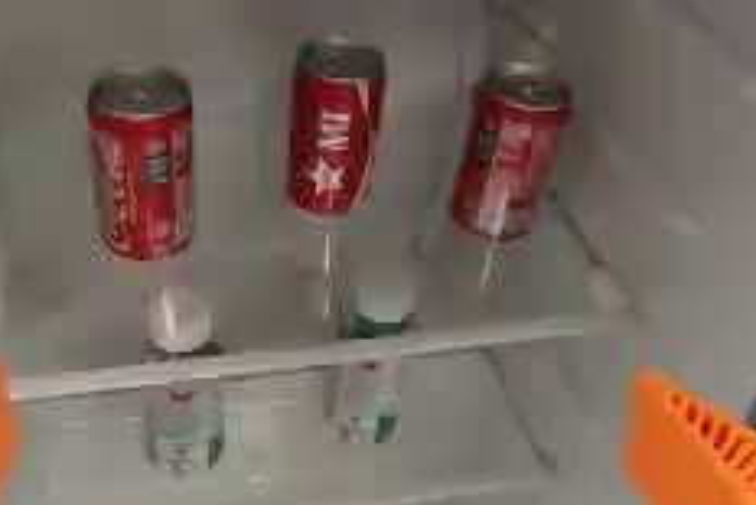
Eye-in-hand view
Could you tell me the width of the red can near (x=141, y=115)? 52 millimeters.
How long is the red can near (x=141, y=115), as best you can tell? 111 millimeters.
